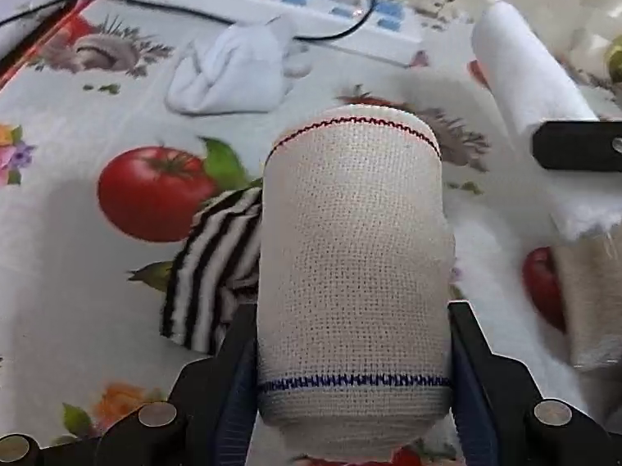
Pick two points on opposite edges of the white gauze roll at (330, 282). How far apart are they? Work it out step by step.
True span ≈ 4.1 cm
Edge pixels: (259, 281), (448, 286)
Span in the image = √((448 - 259)² + (286 - 281)²) = 189 px
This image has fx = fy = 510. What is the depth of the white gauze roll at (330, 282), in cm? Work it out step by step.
Distance from the camera = focal length × true span / span in the image = 510 × 4.1 / 189 = 11.1 cm
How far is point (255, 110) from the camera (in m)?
0.31
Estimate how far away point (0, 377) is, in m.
0.16
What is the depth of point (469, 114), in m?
0.40
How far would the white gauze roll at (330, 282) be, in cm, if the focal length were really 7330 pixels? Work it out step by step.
Distance from the camera = focal length × true span / span in the image = 7330 × 4.1 / 189 = 159.0 cm
